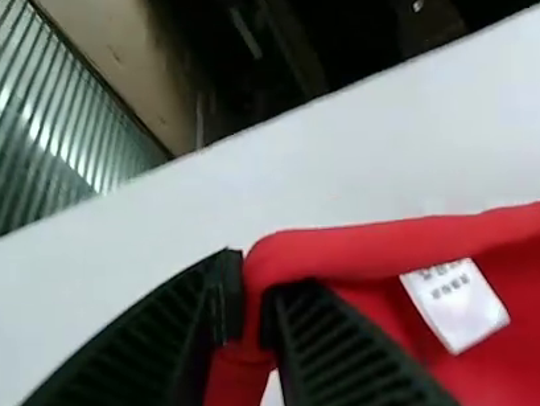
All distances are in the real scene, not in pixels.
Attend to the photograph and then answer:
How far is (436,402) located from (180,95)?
173.6cm

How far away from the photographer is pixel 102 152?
1230 millimetres

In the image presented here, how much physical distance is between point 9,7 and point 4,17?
44 mm

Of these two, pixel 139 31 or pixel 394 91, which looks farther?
pixel 139 31

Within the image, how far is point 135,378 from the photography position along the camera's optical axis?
95 millimetres

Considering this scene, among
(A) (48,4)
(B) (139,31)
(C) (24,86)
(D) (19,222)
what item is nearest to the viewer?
(D) (19,222)

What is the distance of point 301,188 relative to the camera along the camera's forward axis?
17.63 inches

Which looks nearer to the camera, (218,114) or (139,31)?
(139,31)

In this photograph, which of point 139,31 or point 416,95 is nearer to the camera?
point 416,95

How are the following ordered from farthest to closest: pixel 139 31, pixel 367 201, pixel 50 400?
pixel 139 31
pixel 367 201
pixel 50 400

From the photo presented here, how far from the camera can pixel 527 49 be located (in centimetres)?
43.7

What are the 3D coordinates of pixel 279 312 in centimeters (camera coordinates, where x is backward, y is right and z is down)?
(-11.6, 0.2, 2.1)

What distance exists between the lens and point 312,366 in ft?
0.33

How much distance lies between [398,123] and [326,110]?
0.07 m

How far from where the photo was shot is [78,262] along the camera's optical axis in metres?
0.51

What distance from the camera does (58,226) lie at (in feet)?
1.84

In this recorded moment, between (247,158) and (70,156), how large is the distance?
716 millimetres

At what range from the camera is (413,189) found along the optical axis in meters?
0.40

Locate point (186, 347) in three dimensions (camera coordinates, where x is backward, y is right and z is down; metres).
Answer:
(-0.104, -0.014, 0.025)

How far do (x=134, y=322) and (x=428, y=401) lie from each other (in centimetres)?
5.2

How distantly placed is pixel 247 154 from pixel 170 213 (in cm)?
8.1

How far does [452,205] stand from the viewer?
378mm

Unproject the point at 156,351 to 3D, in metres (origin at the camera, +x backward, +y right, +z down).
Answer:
(-0.101, -0.019, 0.025)
